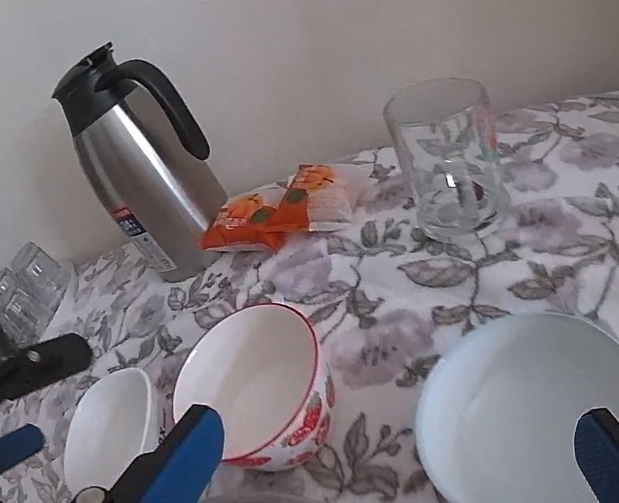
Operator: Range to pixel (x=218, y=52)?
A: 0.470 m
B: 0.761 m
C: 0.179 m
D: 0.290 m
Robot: A
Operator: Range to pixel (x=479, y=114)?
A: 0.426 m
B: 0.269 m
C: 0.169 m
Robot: B
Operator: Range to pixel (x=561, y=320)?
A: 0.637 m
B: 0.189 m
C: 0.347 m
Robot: B
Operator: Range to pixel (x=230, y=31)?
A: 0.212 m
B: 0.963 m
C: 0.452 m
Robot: C
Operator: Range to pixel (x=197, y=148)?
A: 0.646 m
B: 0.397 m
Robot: B
